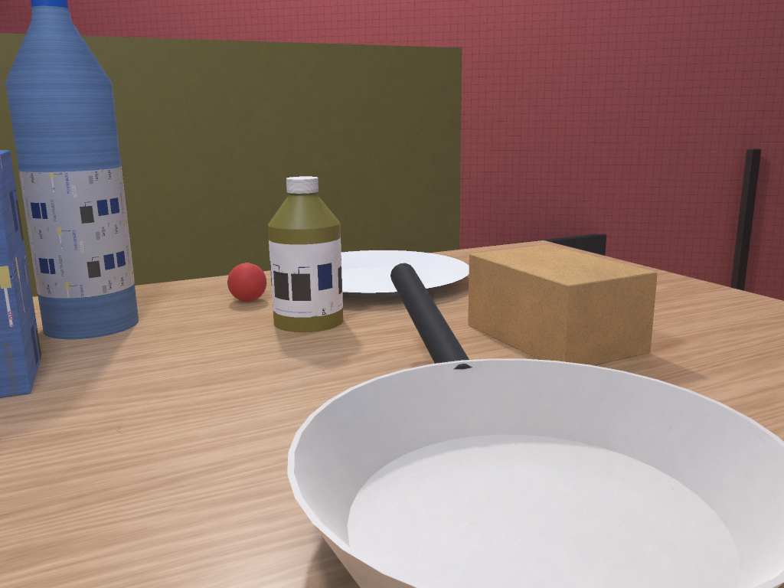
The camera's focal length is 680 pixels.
Depth of pixel x=689, y=485 from the viewer in cm? Round it.
37 cm

What's the depth of the box at x=562, y=304 in this frame in cm? Round it.
54 cm

What is the distance between the camera and the pan at x=537, y=475 in cm? Round it.
38 cm

Report the depth value at the bottle at x=71, y=180. Measure in cm. Round it.
61 cm

Who is nearer to the camera, pixel x=117, y=18 or pixel x=207, y=41?
pixel x=207, y=41

Depth to pixel x=603, y=580, please. Measure in cm. Round it.
30 cm

Please tell me the depth of pixel x=186, y=200 as seen from the camera. Measure in cm. Round it.
111 cm

